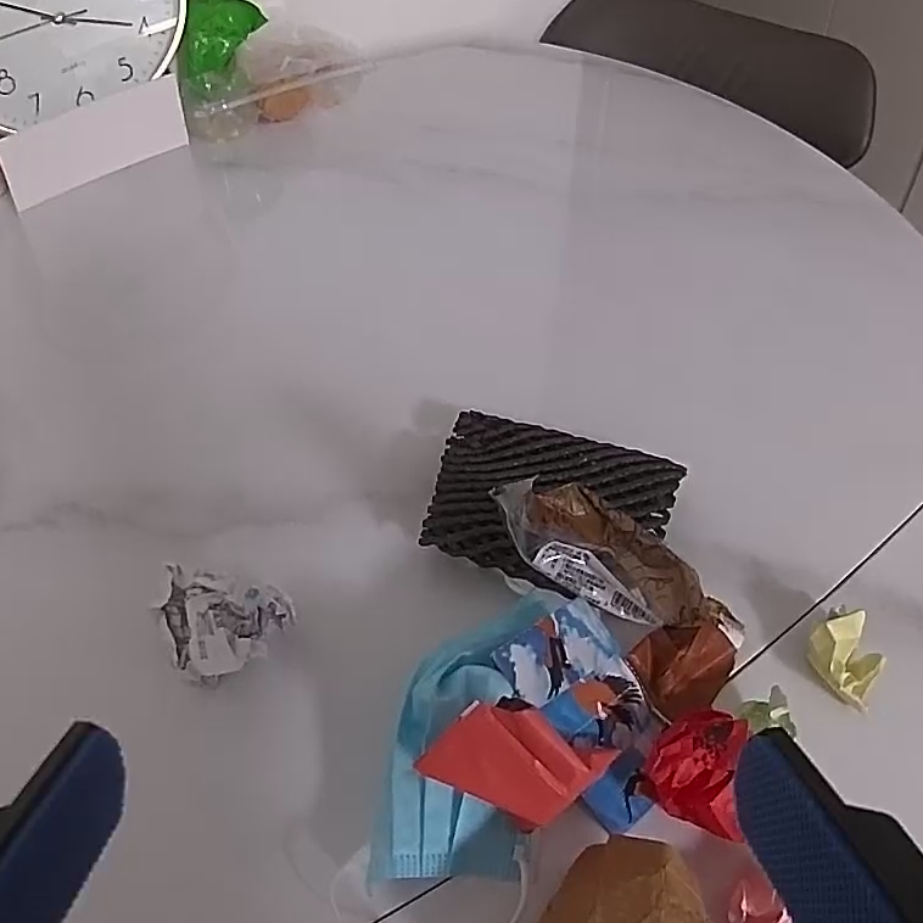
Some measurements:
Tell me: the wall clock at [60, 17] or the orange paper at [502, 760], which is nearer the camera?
The orange paper.
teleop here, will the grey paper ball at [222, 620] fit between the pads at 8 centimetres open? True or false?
True.
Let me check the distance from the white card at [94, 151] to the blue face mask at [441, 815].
67.0 centimetres.
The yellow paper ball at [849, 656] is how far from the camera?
34.5 centimetres.
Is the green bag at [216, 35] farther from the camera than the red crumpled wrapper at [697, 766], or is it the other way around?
The green bag.
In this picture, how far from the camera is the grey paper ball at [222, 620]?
33.1 centimetres.
